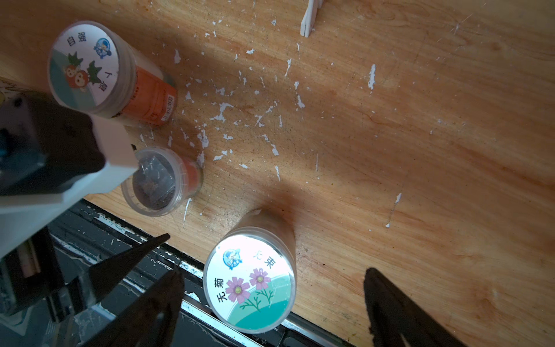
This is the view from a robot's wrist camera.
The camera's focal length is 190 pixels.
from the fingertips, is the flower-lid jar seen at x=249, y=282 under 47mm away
No
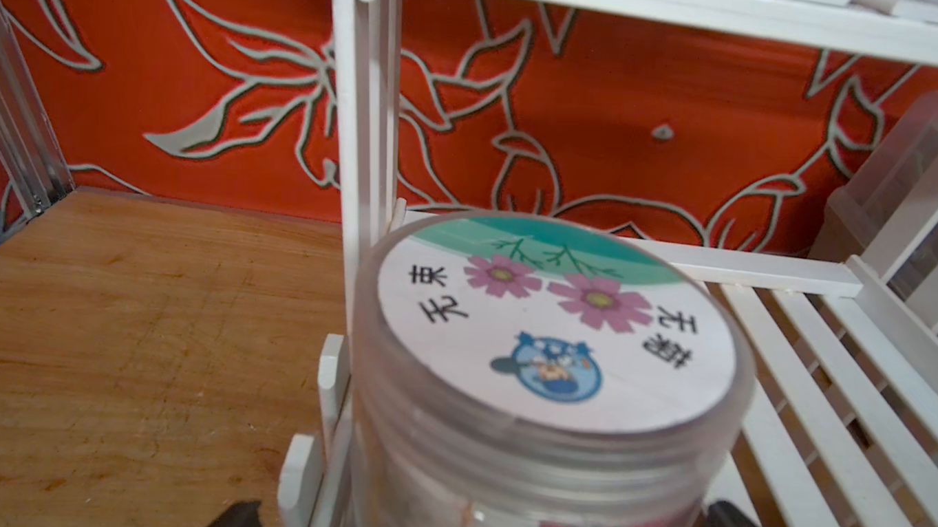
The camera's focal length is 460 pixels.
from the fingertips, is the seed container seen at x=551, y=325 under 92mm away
Yes
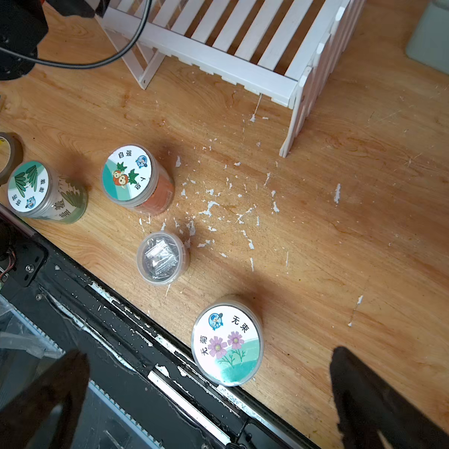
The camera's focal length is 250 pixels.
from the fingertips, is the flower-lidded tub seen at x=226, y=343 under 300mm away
Yes
